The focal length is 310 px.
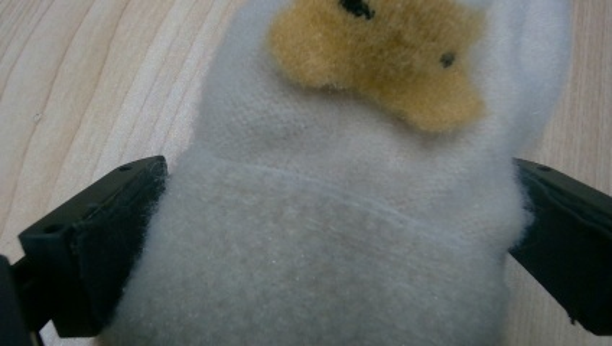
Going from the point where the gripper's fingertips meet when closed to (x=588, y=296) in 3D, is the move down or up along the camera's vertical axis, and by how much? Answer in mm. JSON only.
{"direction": "down", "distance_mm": 23}

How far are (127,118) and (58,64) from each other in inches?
1.41

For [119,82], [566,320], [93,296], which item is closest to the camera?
[93,296]

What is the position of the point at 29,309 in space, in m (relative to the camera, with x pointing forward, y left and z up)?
(0.053, 0.047, -0.023)

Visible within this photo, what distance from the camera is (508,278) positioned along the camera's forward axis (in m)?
0.086

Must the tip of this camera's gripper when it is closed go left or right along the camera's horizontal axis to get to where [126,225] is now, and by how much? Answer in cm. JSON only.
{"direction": "left", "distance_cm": 5.0}

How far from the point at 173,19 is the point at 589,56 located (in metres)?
0.153

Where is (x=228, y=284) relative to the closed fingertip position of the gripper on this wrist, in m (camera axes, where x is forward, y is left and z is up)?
(-0.055, 0.024, -0.018)

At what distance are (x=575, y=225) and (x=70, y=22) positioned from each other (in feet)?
0.546

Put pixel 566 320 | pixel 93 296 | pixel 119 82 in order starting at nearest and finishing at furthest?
pixel 93 296
pixel 566 320
pixel 119 82

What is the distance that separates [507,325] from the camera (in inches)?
3.40

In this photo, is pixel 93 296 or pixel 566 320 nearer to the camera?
pixel 93 296

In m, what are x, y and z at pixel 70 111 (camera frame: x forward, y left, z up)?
(0.105, 0.080, 0.021)

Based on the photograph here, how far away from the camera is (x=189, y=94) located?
0.107 meters

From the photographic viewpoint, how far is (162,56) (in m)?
0.112

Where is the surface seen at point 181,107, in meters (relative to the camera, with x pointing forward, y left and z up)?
(0.106, 0.042, 0.022)

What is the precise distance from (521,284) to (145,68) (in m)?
0.138

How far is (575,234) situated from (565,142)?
5.5 centimetres

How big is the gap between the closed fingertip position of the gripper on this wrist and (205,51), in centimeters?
6.5

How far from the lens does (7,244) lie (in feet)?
0.302

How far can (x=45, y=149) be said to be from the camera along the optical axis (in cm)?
10.1

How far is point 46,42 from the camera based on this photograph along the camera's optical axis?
11.4cm

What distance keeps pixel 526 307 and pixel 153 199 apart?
0.349 feet

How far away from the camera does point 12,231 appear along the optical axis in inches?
3.67

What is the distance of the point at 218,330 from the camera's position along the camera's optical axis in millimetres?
54

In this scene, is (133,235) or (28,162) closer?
(133,235)
